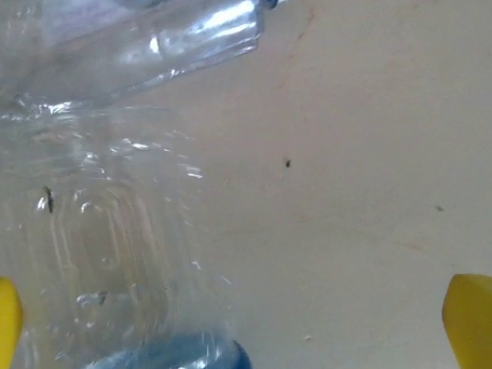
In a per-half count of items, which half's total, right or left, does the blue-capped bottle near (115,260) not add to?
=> Right
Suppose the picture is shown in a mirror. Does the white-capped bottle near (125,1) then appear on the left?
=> No
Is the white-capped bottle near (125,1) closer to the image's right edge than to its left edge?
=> No
